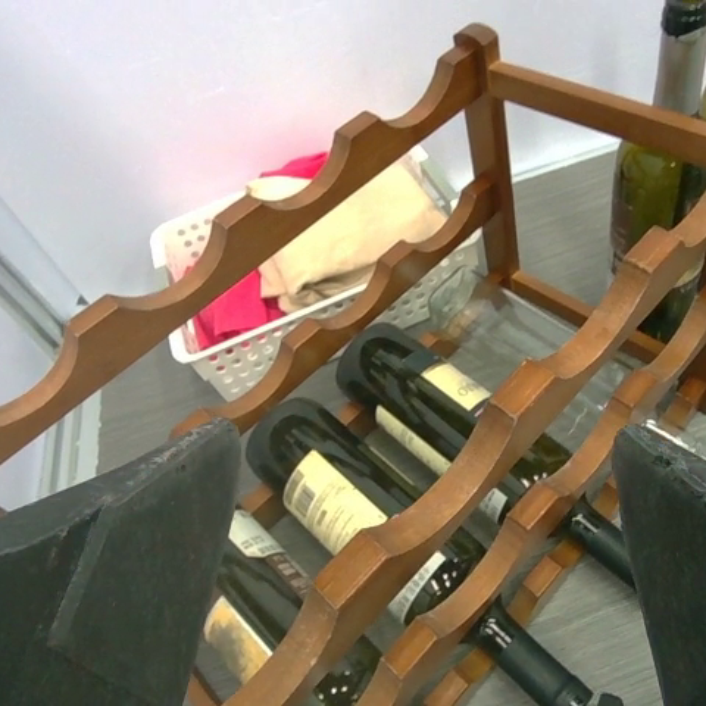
- Suppose the planner flips the frame vertically. Which side, right or left, holds the pale printed label at x=234, y=640?
= left
- If the pale printed label at x=234, y=640 slid straight toward the gripper, which way would it move across this image, right or left?
= right
